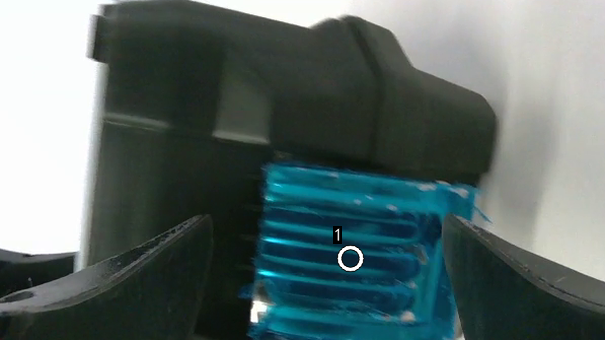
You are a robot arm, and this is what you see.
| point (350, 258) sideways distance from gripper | 1.0 centimetres right |
